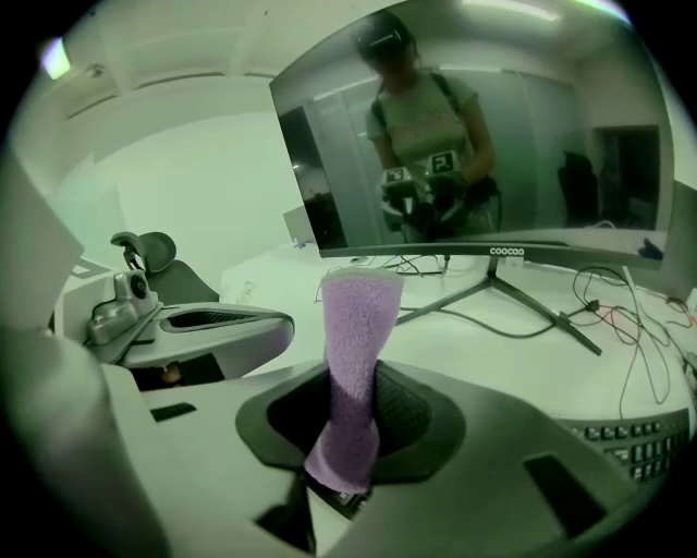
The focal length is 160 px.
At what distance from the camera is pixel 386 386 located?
7.6cm

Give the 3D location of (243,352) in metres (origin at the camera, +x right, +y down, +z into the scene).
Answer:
(-0.062, 0.042, 0.078)

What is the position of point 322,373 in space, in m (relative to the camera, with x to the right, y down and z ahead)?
(-0.017, 0.054, 0.084)

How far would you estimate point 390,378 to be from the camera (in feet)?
0.236

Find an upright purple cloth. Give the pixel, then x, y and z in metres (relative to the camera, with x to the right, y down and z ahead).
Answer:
[357, 327], at (0.003, 0.029, 0.094)

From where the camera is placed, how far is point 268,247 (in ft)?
5.758

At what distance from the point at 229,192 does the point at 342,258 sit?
1.731 m

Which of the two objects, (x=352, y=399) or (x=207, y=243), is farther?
(x=207, y=243)

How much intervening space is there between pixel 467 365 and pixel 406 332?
0.096 metres

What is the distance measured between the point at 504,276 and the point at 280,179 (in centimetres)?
214.3

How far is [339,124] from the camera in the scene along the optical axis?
0.583ft

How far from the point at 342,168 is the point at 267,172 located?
1.958 m

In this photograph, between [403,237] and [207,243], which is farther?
[207,243]

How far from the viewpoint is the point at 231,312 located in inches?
4.14

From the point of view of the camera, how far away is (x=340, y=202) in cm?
24.6

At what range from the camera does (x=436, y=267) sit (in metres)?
0.387

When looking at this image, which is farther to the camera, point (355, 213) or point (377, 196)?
point (355, 213)

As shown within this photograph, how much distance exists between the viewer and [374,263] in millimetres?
516
